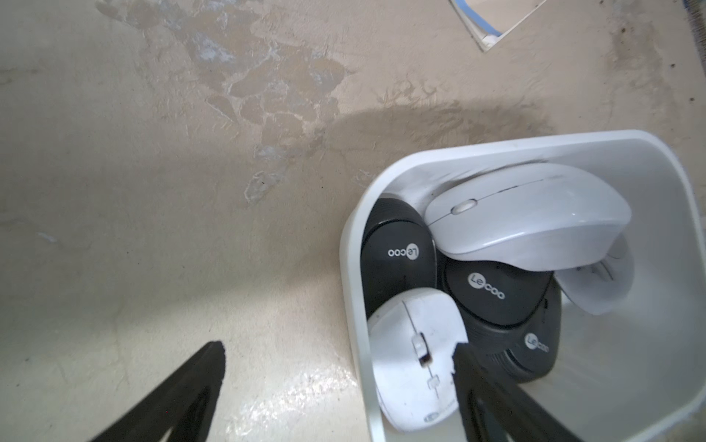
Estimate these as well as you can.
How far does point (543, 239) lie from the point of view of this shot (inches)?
5 in.
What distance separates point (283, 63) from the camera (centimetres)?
Roughly 17 cm from the viewpoint.
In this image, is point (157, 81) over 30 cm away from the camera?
no
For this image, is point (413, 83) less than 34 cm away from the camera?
yes
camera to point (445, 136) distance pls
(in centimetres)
19 cm or so.
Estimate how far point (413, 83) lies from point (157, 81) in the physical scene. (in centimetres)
~17 cm
